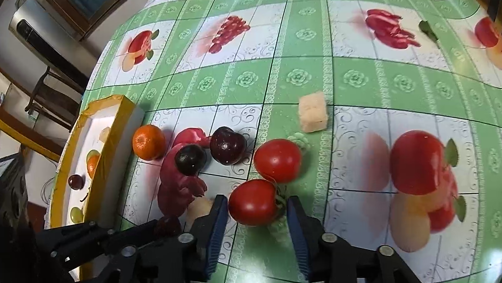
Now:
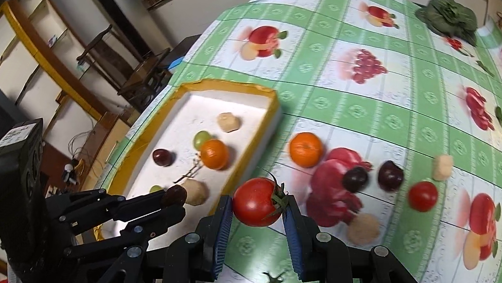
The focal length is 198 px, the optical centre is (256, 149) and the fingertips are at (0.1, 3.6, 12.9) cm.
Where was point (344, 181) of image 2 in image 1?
[177, 165]
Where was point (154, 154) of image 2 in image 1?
[69, 181]
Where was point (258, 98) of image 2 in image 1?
[116, 107]
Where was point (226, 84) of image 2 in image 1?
[100, 103]
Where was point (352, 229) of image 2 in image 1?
[187, 218]
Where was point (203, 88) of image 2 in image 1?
[94, 111]
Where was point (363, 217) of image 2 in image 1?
[197, 202]
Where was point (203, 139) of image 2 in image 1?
[89, 158]
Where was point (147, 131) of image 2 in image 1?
[65, 163]
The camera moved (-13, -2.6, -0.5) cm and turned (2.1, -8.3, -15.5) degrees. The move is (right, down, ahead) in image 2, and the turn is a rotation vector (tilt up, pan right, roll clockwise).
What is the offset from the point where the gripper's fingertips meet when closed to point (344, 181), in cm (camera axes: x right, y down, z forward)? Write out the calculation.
In image 1: (177, 165)
Lens distortion: too large to triangulate
Depth by eye ≈ 17.3 cm
Right of the camera ≈ 8.4 cm
Down from the camera ≈ 3.0 cm
Offset = (right, down, depth) - fingertips = (8.4, 3.0, 17.3) - (0.1, 3.6, 12.9) = (8.3, -0.6, 4.4) cm
Would closing now pinch that exact spot? no
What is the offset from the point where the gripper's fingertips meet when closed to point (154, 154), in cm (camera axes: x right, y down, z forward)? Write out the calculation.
In image 1: (69, 181)
Lens distortion: too large to triangulate
Depth by eye ≈ 25.7 cm
Right of the camera ≈ -14.7 cm
Down from the camera ≈ 0.7 cm
Offset = (right, down, depth) - fingertips = (-14.7, 0.7, 25.7) - (0.1, 3.6, 12.9) = (-14.8, -2.9, 12.8) cm
Would closing now pinch that exact spot? no
